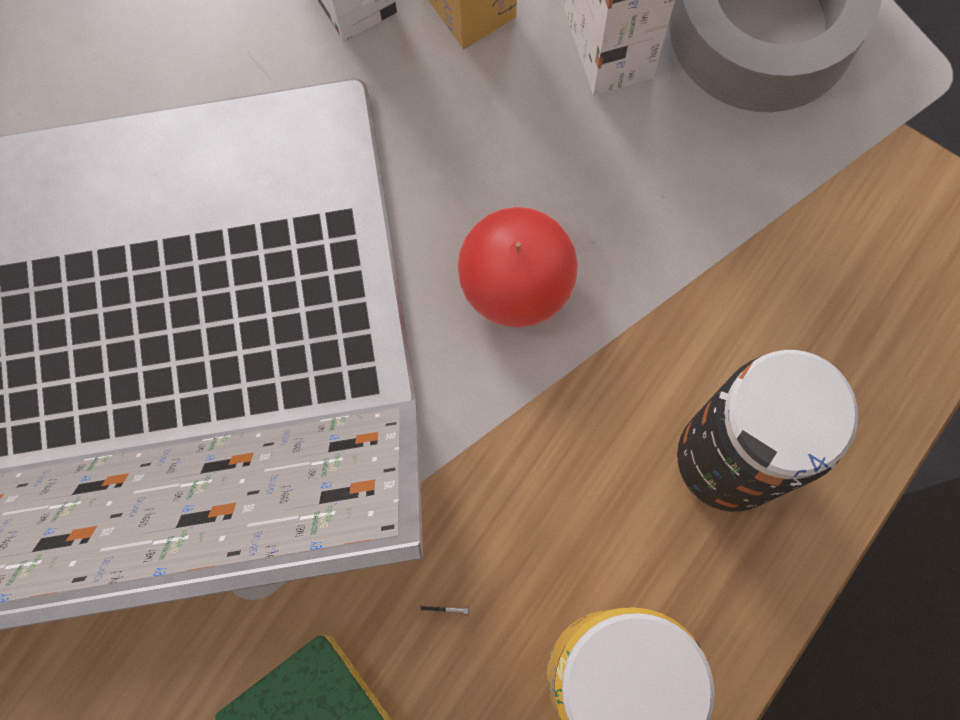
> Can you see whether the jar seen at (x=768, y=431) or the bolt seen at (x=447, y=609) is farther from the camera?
The bolt is the more distant one.
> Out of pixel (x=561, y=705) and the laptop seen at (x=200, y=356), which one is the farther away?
The laptop seen at (x=200, y=356), I'd say.
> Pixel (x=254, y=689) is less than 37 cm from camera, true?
No.
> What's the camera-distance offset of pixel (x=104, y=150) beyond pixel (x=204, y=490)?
It's 12.2 cm deeper.
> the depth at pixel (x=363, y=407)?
Estimated at 64.8 cm.
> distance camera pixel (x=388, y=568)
Its depth is about 64.0 cm.
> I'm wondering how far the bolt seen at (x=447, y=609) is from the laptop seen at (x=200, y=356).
About 19.8 cm.
